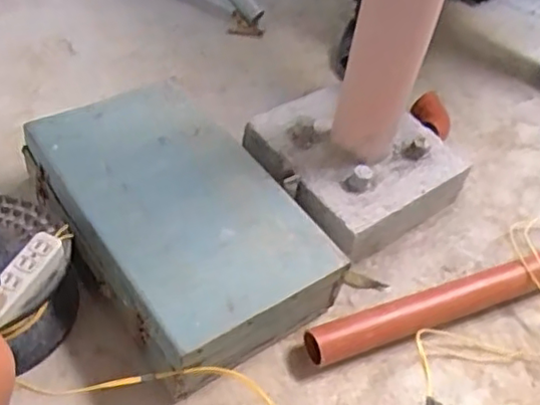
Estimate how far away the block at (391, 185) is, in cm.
116.7
